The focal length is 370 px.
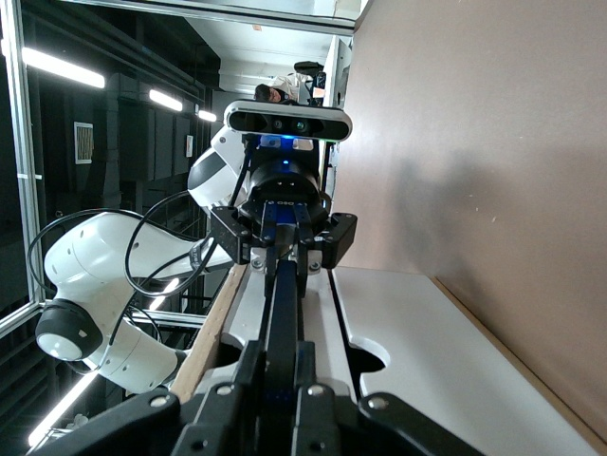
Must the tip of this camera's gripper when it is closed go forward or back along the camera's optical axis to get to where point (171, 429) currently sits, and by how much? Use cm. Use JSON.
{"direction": "back", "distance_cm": 5.8}

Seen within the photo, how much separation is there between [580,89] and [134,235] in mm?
481

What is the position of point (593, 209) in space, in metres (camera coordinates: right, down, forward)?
(0.154, -0.011, 0.194)

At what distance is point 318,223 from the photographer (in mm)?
309

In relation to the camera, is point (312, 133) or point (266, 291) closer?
point (266, 291)

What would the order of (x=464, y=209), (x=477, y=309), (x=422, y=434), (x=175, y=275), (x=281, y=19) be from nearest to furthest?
(x=422, y=434) → (x=477, y=309) → (x=464, y=209) → (x=175, y=275) → (x=281, y=19)

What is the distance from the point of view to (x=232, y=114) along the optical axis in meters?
0.30

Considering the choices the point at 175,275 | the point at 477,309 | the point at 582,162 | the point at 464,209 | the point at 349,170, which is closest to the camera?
the point at 582,162

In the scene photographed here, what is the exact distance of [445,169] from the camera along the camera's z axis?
1.293 feet

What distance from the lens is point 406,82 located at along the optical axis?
57.2cm

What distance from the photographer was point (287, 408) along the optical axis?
131 mm

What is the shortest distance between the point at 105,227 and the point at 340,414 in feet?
1.60

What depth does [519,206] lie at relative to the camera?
0.26 m

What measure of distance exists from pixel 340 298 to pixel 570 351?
148mm

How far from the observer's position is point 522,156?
261 mm

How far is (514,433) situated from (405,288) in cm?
17.1

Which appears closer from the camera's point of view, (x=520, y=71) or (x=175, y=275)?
(x=520, y=71)

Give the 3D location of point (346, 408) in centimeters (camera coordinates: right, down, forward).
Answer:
(1.3, 5.7, 11.6)

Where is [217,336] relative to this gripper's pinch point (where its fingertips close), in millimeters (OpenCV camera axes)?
(-43, 5, 58)

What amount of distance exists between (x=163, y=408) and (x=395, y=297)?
0.742 ft

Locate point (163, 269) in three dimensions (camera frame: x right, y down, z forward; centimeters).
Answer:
(-19.6, 5.5, 50.4)

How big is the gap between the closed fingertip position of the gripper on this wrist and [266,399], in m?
0.03

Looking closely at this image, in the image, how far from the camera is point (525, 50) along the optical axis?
268 millimetres

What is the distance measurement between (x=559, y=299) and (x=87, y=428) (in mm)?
236

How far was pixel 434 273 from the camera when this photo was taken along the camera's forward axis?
39.3cm

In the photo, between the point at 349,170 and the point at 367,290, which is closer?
the point at 367,290

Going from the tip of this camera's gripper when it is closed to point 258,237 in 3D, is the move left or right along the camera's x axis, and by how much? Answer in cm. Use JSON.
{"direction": "left", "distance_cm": 2.5}
